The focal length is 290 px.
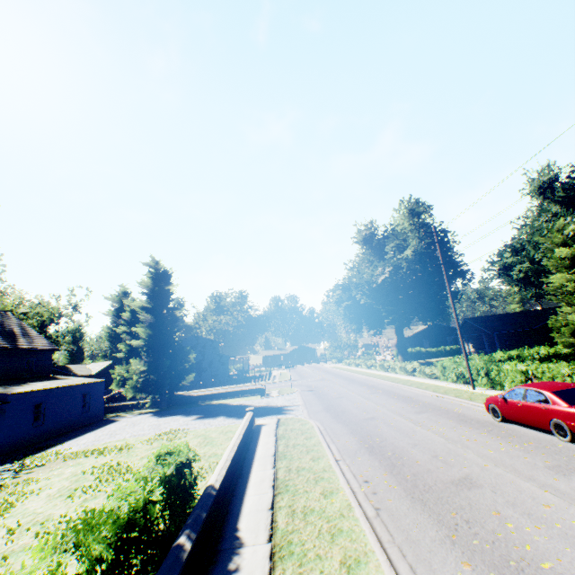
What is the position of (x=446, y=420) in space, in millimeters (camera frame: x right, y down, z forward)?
(7381, 6210, 13383)

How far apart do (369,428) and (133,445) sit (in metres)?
12.6

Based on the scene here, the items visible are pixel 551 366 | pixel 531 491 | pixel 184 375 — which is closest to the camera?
pixel 531 491

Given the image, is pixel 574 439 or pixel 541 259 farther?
pixel 541 259

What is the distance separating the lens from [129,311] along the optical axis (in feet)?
156

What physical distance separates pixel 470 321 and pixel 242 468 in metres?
37.6

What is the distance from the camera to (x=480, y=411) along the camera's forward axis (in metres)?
14.3

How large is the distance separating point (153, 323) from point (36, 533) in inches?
909

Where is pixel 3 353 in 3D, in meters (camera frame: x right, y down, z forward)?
(-22.79, 5.29, 23.05)

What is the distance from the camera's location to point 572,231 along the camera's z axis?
88.7 ft

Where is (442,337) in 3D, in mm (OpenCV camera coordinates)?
(31653, 10184, 58719)

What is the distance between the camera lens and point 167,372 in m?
29.4

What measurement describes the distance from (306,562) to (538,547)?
13.6 ft

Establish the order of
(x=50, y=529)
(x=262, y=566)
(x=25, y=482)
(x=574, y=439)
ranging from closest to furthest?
(x=262, y=566) < (x=50, y=529) < (x=574, y=439) < (x=25, y=482)

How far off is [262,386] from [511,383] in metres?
20.0

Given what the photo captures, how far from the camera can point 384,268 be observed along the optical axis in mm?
38531

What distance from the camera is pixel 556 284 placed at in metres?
24.8

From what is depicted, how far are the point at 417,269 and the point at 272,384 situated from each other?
25.0 m

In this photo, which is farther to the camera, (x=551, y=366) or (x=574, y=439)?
(x=551, y=366)

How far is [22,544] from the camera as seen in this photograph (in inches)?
283

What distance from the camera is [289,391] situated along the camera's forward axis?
98.2ft

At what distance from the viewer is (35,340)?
2711cm
